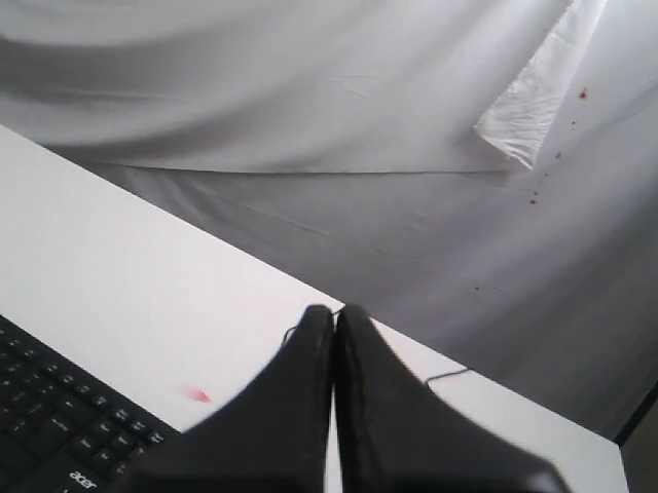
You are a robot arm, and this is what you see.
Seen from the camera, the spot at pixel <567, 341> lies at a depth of 48 inches.
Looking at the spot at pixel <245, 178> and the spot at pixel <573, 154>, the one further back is the spot at pixel <245, 178>.
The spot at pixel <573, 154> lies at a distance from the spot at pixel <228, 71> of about 32 inches.
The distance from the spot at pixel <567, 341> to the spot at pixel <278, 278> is 32 inches.
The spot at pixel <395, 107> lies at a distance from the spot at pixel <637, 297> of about 27 inches.
